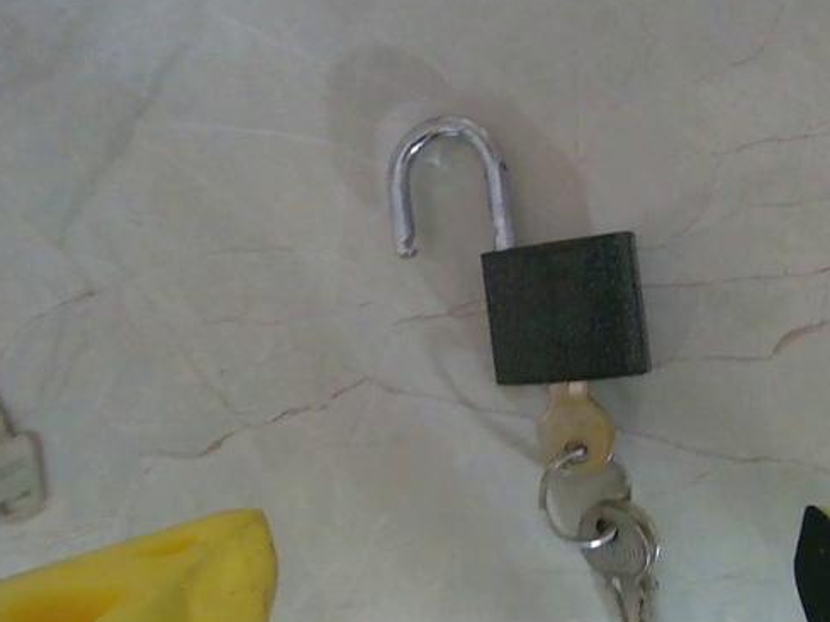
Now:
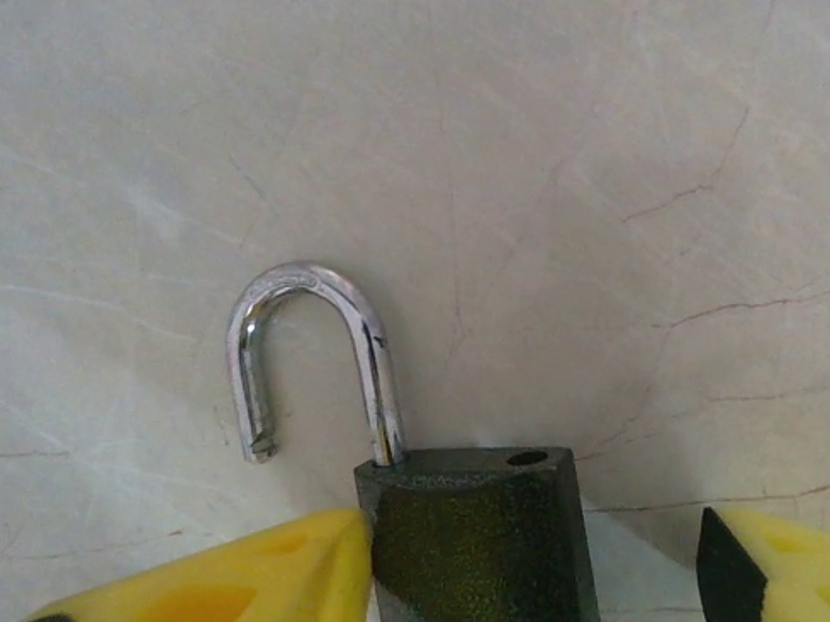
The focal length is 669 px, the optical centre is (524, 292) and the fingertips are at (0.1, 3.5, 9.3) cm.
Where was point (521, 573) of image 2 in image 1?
[605, 301]
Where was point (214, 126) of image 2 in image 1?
[416, 21]
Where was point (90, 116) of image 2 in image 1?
[333, 16]
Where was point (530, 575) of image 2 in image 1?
[611, 302]
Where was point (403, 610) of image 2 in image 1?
[515, 343]
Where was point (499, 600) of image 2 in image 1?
[589, 321]
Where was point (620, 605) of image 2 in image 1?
[677, 354]
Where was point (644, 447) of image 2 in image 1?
[701, 239]
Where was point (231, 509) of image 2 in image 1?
[405, 288]
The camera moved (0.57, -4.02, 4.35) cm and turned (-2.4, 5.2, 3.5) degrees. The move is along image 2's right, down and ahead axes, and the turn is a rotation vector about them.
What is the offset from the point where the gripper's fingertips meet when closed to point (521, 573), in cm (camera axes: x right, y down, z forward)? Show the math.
Same point in image 1: (605, 301)
Lens distortion: small
Without the rotation = (605, 301) rotated by (2.4, -5.2, -3.5) degrees = (543, 270)
Shift in y = 270 − 573 = -303 px
Pixels from centre = 270 − 292 = -22 px
Depth = (focal length × move down − pixels from centre × move ahead) ÷ shift = (669 × (-4.02) − (-22) × 4.35) ÷ (-303) = (-2689.38 − (-95.7)) ÷ (-303) = -2593.68 ÷ (-303) = 8.6 cm
Right of the camera = (x − centre x) × depth ÷ focal length = (521 − 524) × 8.6 ÷ 669 = 0.0 cm
Down from the camera = (y − centre y) × depth ÷ focal length = (573 − 292) × 8.6 ÷ 669 = 3.6 cm
From the fingertips = (right, down, depth) − fingertips = (0.0, 3.6, 8.6) − (0.1, 3.5, 9.3) = (-0.1, 0.1, -0.7) cm
Between the fingers? yes
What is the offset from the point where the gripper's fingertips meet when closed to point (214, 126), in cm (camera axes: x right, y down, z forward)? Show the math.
Same point in image 1: (416, 21)
Lens distortion: small
Without the rotation = (416, 21) rotated by (2.4, -5.2, -3.5) degrees = (332, -9)
Shift in y = -9 − 126 = -135 px
Pixels from centre = -9 − 292 = -301 px
Depth = (focal length × move down − pixels from centre × move ahead) ÷ shift = (669 × (-4.02) − (-301) × 4.35) ÷ (-135) = (-2689.38 − (-1309.35)) ÷ (-135) = -1380.03 ÷ (-135) = 10.2 cm
Right of the camera = (x − centre x) × depth ÷ focal length = (214 − 524) × 10.2 ÷ 669 = -4.7 cm
Down from the camera = (y − centre y) × depth ÷ focal length = (126 − 292) × 10.2 ÷ 669 = -2.5 cm
From the fingertips = (right, down, depth) − fingertips = (-4.7, -2.5, 10.2) − (0.1, 3.5, 9.3) = (-4.8, -6.0, 0.9) cm
Between the fingers? no
